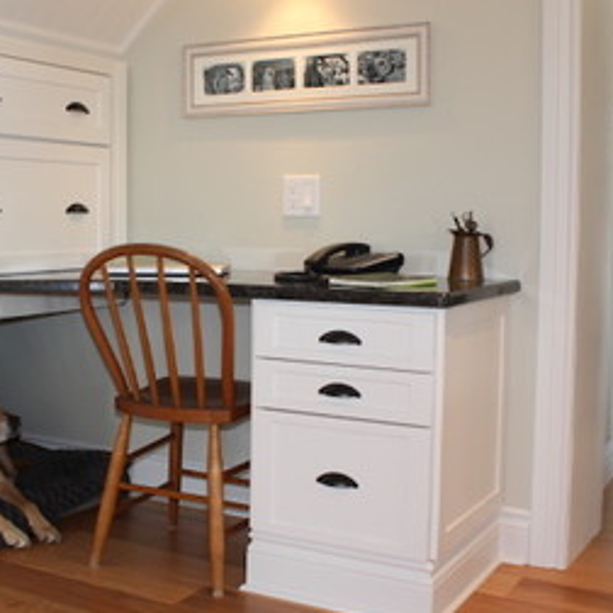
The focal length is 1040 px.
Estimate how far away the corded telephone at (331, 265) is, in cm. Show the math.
Edges: (274, 275), (404, 260)
Physical size parallel to the image plane ≈ 33.8 cm
Size in pixels = √((404 − 274)² + (275 − 260)²) = 131 px
Distance from the camera = focal length × physical size / size in pixels = 1040 × 33.8 / 131 = 268.3 cm
